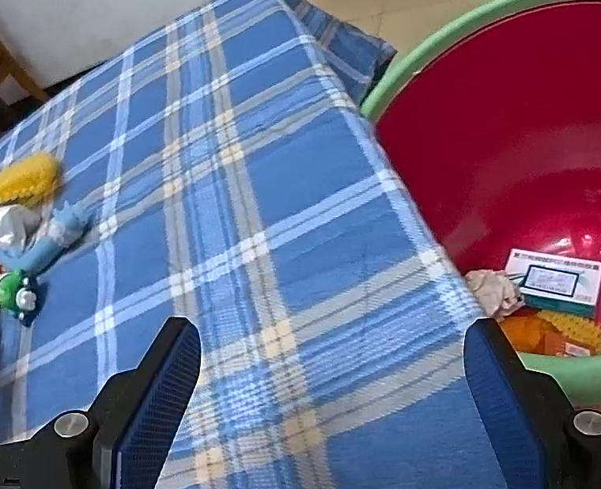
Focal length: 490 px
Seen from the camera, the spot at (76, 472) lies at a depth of 6.8 cm.
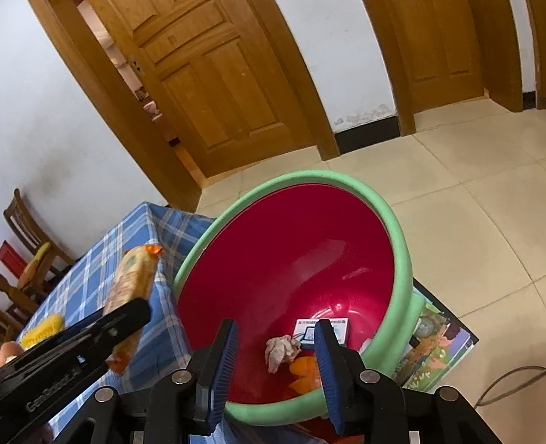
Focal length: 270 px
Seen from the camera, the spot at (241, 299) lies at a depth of 35.7 cm.
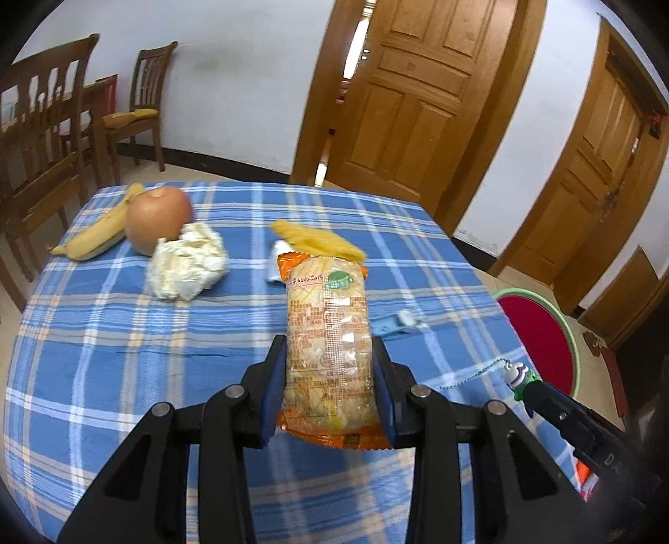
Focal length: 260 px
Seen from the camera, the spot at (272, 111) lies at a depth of 114.0 cm.
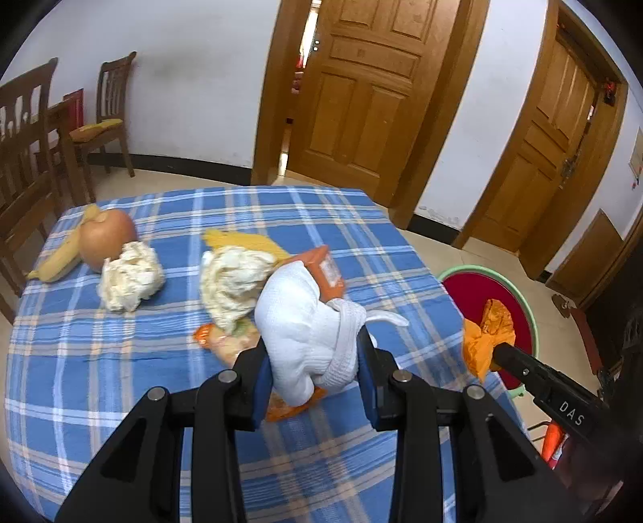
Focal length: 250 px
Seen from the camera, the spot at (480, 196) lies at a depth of 120.2 cm.
